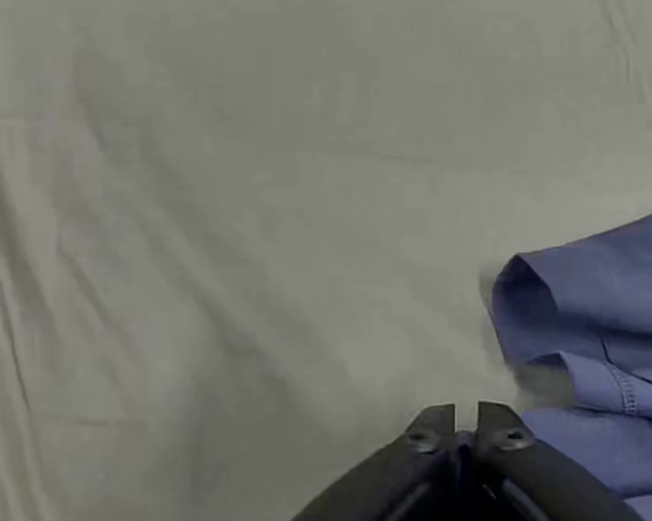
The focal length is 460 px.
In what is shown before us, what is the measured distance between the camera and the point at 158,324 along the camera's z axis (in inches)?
7.98

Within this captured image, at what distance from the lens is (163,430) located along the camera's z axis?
7.19 inches

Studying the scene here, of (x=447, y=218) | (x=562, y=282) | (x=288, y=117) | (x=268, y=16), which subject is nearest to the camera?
(x=562, y=282)

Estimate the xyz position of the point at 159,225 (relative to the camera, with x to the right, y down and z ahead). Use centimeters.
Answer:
(-8.5, -1.6, 22.5)

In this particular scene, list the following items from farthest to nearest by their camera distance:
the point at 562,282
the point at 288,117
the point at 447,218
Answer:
the point at 288,117 → the point at 447,218 → the point at 562,282

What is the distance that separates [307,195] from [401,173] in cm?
4.7

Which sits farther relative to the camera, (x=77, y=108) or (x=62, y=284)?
(x=77, y=108)

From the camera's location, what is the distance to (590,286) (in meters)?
0.153

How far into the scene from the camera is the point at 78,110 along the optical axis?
275mm

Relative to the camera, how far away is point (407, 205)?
0.683 feet

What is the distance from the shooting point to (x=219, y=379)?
0.618 ft

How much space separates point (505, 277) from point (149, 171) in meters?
0.191

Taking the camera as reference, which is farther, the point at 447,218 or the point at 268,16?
the point at 268,16

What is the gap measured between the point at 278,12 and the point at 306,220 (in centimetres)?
17.2

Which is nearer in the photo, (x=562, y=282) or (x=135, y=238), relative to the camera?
(x=562, y=282)

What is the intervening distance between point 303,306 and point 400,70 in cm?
14.9

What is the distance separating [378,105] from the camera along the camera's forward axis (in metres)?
0.237

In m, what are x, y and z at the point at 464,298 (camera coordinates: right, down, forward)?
(0.057, 0.017, 0.186)

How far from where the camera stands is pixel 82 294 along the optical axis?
0.706 feet

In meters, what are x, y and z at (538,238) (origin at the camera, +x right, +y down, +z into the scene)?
(0.096, -0.009, 0.190)

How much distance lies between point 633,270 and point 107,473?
24.0 cm

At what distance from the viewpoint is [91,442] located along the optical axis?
18.4cm

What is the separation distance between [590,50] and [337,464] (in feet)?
0.919
